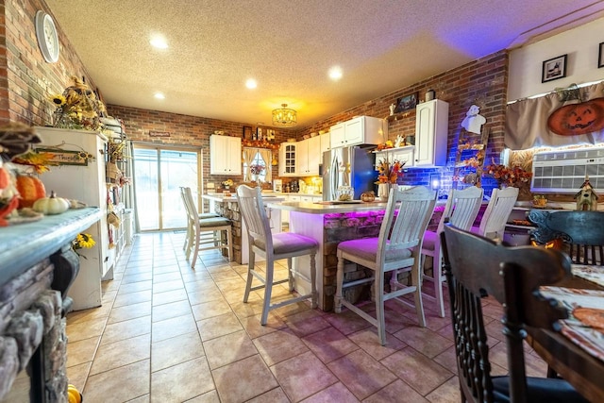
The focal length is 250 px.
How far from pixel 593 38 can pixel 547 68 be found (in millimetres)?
363

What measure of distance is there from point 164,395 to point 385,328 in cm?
147

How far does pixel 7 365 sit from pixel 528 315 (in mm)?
1071

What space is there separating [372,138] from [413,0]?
2.29 m

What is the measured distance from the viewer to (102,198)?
2242 mm

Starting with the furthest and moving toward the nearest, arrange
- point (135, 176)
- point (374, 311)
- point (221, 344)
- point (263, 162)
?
point (263, 162), point (135, 176), point (374, 311), point (221, 344)

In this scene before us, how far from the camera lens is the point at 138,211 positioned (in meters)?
5.52

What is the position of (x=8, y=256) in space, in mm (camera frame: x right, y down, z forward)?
(-554, 103, 469)

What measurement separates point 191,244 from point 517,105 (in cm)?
463

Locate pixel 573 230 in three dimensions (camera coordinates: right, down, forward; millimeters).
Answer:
(1340, 144, 1226)

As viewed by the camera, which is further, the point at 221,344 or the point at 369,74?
the point at 369,74

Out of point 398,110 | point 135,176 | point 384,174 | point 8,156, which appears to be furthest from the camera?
point 135,176

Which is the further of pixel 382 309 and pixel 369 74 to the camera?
pixel 369 74

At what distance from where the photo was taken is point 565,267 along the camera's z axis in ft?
1.36

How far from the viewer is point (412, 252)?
1946 mm

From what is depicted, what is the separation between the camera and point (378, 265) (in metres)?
1.71

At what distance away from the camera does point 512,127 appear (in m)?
3.05

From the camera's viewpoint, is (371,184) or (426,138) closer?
(426,138)

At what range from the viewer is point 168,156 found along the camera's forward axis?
18.7 feet

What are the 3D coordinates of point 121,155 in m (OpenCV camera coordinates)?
(-2.24, -0.57, 3.08)

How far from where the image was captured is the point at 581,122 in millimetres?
2566

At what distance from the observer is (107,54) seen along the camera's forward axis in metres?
3.00

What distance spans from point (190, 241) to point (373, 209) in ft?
9.14
